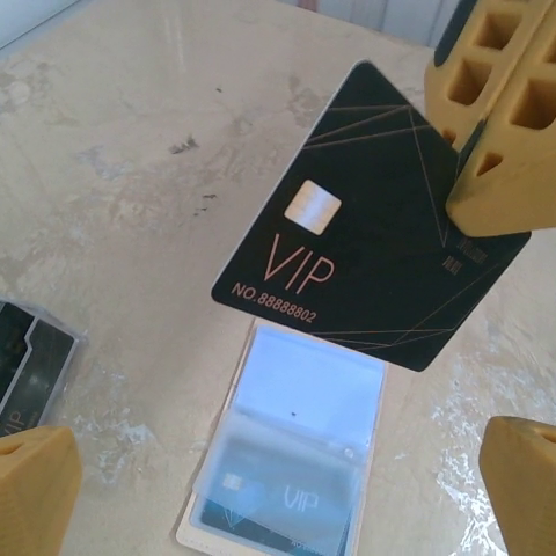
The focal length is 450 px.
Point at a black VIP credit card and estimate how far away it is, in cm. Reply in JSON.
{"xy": [357, 265], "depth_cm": 10.4}
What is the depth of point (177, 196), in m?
0.420
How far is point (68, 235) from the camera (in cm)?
38.9
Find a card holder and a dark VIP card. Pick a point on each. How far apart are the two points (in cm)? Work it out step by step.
Card holder: at (306, 400), depth ≈ 31.3 cm
Dark VIP card: at (287, 499), depth ≈ 27.8 cm
Offset in the image plane ≈ 5.4 cm
Depth offset = 31.3 − 27.8 = 3.5 cm
Total distance = √(offset in the image plane² + depth offset²) = √(5.4² + 3.5²) = 6.4 cm
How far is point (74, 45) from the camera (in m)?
0.550
